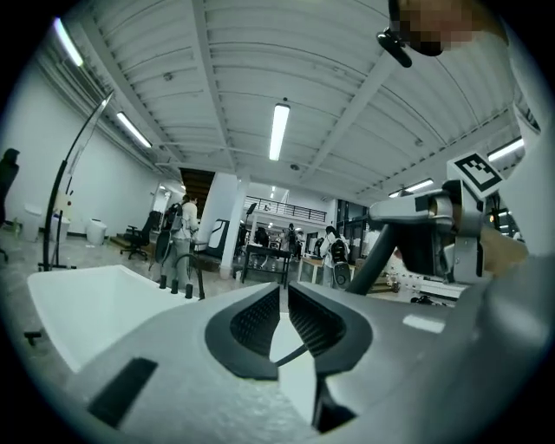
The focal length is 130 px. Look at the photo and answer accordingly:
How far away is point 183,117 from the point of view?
1755mm

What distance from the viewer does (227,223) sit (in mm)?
3447

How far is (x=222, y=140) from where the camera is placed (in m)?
2.178

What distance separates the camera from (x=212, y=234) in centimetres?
335.6

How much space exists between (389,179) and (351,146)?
1.496 m

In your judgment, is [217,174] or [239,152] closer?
[239,152]

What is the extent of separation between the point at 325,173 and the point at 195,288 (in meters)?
3.723

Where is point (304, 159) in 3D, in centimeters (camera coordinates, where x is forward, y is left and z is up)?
(272.9, -53.5, 134.7)

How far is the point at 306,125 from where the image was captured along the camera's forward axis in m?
1.825

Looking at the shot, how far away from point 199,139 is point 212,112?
1.156m

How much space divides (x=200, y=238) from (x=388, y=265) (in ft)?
20.402

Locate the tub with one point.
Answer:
(87,303)

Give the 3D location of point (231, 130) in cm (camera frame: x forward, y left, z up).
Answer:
(213.6, 92.6, 170.6)

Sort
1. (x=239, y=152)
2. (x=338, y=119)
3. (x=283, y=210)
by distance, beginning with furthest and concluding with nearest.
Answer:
(x=283, y=210), (x=239, y=152), (x=338, y=119)

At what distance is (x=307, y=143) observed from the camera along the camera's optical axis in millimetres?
2243

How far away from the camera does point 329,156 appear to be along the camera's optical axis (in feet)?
8.138

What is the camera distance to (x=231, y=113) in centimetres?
173.6
